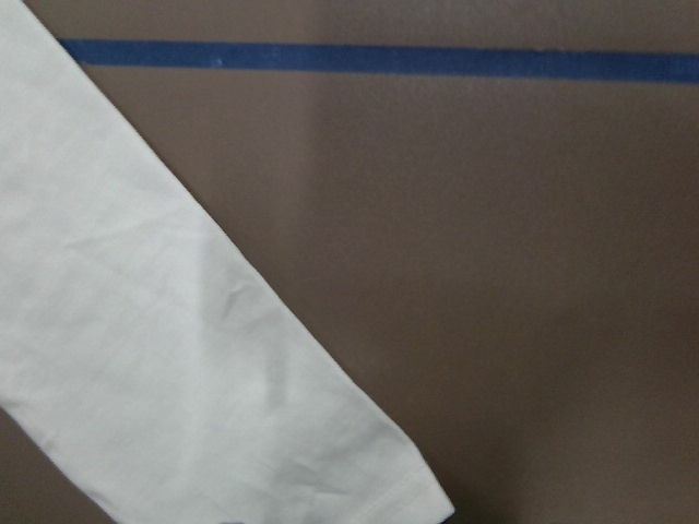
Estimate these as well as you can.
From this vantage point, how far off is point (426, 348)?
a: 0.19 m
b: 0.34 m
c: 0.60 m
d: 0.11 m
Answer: a
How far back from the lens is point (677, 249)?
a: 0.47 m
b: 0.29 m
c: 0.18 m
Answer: c
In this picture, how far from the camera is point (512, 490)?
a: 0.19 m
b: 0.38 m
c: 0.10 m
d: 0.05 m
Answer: a
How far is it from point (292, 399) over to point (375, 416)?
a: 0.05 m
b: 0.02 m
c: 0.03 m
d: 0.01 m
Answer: c
